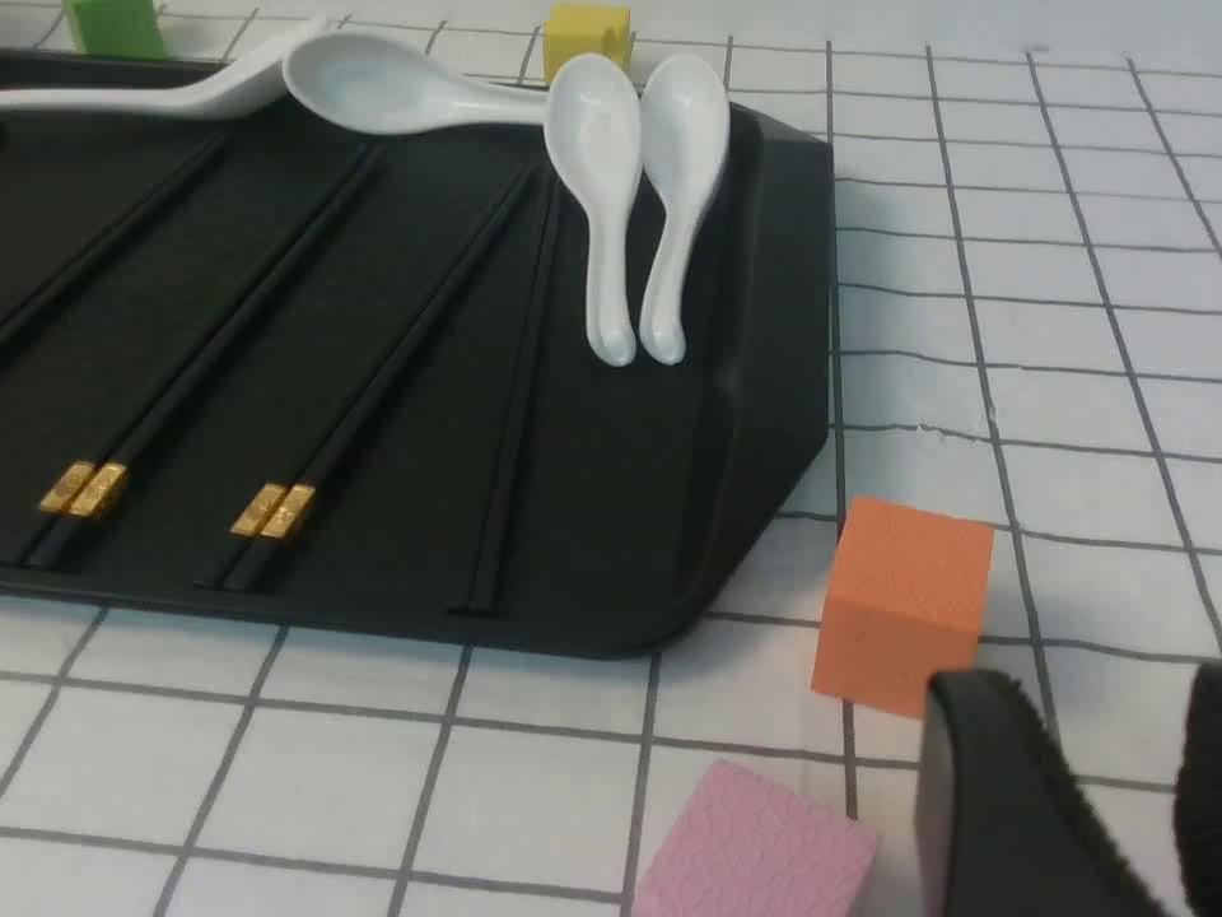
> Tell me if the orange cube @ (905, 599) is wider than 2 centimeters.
yes
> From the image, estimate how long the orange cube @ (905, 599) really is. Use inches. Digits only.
2.0
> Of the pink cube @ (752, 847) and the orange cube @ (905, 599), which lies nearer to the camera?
pink cube
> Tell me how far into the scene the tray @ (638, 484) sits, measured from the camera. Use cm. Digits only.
34.9
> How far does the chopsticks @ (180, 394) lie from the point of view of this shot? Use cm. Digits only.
38.0
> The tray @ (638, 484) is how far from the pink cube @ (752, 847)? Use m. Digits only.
0.137
